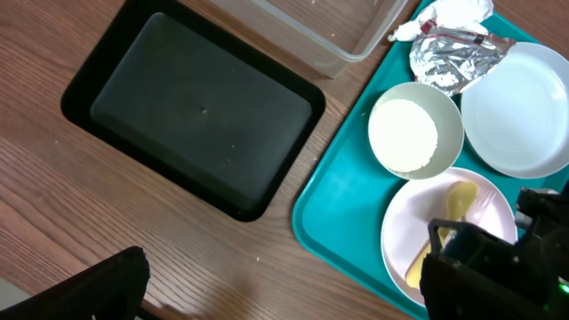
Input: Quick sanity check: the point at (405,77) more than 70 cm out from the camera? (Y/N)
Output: N
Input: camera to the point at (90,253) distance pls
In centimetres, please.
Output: Approximately 36.1 cm.
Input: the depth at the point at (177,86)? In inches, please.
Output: Roughly 14.7 in from the viewpoint.
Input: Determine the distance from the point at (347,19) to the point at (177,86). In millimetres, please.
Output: My estimate is 248 mm.
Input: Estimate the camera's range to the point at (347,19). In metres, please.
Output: Roughly 0.397 m from the viewpoint.
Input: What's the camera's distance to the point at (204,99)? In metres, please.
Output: Around 0.376 m.
